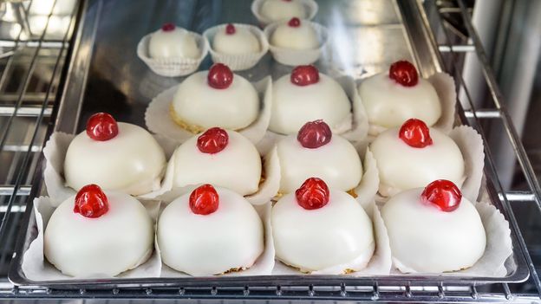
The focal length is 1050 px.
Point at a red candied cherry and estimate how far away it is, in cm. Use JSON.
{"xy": [442, 195], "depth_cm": 69.8}
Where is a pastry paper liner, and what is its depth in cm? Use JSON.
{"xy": [52, 273], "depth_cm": 68.5}
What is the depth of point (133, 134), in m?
0.78
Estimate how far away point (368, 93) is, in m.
0.86
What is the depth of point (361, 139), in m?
0.83
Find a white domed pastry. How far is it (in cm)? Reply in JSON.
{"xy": [98, 234], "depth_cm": 68.6}
